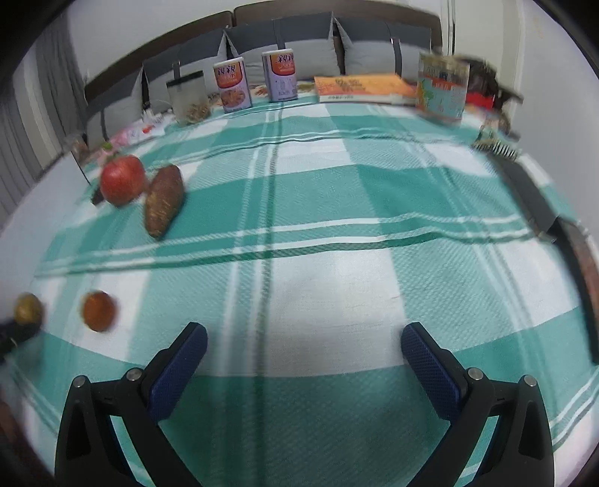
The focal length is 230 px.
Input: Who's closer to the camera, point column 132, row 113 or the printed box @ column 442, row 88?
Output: The printed box @ column 442, row 88.
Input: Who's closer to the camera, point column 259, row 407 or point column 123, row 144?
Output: Point column 259, row 407.
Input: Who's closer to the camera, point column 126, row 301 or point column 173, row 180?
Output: Point column 126, row 301.
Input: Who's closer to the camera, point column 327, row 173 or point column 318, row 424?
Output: Point column 318, row 424.
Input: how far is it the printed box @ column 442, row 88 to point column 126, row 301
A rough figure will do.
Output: Around 47 cm.
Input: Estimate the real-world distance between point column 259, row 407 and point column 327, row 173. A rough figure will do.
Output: Around 19 cm.
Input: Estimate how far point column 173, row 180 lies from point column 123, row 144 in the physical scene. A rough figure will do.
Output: Around 42 cm.
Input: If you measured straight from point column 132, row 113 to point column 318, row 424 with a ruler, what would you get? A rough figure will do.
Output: Around 165 cm.
